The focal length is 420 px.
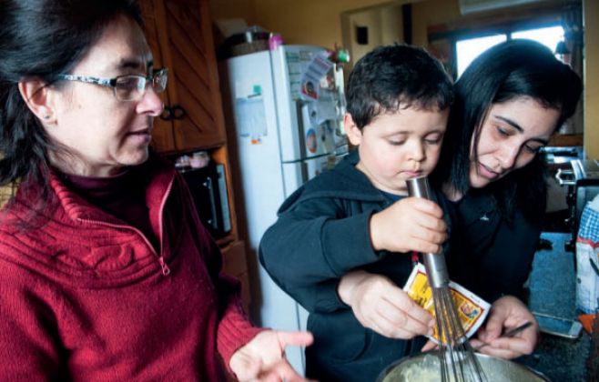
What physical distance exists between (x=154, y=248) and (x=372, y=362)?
44 cm

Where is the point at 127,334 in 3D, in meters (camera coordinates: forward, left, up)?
(0.69, 0.28, -0.24)

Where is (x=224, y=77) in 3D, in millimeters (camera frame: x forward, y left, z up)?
(2316, 416, 628)

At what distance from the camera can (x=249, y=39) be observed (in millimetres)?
2246

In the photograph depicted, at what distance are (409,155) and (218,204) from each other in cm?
158

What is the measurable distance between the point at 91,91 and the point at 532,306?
1.13 meters

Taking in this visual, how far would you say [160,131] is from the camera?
1.85 metres

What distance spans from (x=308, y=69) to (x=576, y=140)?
4.08 metres

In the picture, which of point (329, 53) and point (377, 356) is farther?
point (329, 53)

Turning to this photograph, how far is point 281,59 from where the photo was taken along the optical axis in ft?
6.92

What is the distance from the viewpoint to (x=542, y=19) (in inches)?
198

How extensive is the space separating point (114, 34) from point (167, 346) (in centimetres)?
54

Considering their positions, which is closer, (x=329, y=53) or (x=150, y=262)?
(x=150, y=262)

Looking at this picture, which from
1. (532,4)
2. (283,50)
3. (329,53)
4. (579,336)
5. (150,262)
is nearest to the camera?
(150,262)

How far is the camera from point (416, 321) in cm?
56

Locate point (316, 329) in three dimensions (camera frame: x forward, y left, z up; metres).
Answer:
(0.77, -0.03, -0.25)

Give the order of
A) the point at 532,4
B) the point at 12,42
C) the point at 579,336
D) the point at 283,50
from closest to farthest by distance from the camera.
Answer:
the point at 12,42, the point at 579,336, the point at 283,50, the point at 532,4

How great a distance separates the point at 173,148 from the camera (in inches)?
75.5

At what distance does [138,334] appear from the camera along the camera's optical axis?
70 cm

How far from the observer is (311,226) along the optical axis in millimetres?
591

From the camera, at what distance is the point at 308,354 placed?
0.78 meters

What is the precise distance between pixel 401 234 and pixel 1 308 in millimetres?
541

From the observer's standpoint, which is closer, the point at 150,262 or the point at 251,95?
the point at 150,262
